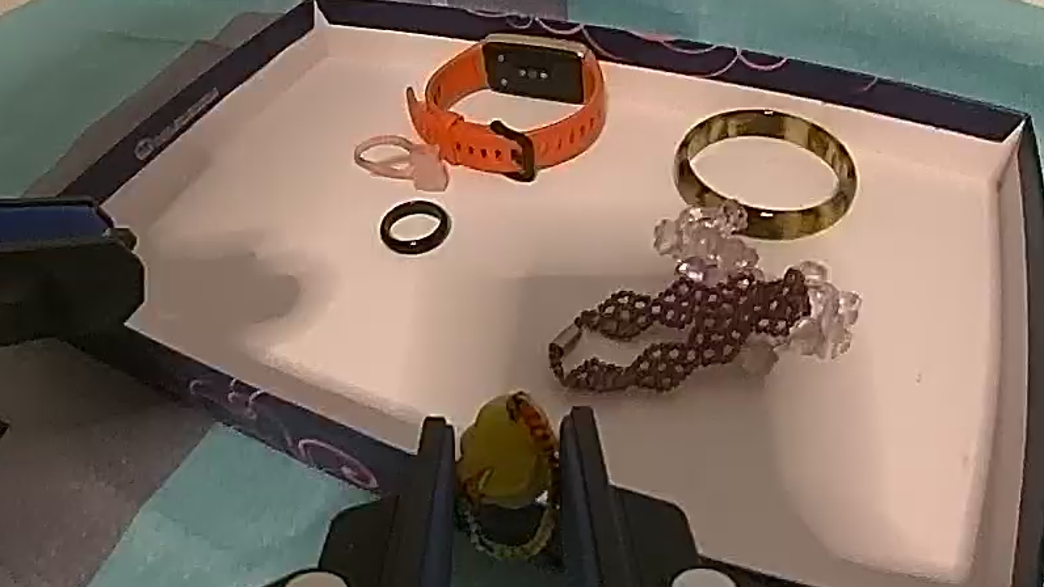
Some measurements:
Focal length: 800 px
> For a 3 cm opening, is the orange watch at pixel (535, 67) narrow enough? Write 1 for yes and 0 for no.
0
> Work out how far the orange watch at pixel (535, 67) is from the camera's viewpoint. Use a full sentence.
From the lens, the orange watch at pixel (535, 67) is about 300 mm away.
